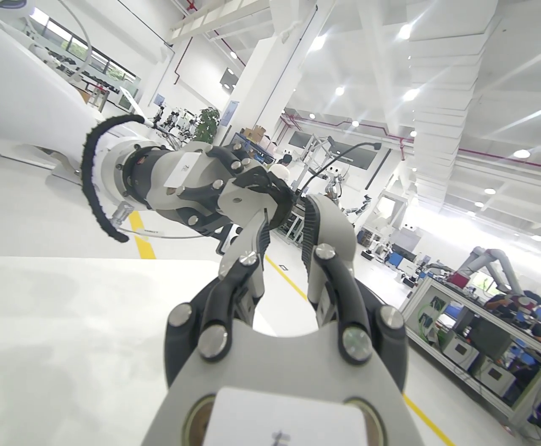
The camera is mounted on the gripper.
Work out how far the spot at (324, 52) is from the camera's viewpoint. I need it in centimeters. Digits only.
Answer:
542.3
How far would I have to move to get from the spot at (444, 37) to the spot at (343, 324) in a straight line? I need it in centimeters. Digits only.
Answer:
542.7
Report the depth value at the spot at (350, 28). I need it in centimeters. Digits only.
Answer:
465.0
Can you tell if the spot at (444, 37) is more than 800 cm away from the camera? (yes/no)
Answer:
no
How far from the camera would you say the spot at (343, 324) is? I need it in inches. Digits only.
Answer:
2.4
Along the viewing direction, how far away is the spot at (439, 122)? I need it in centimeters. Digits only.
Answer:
466.9
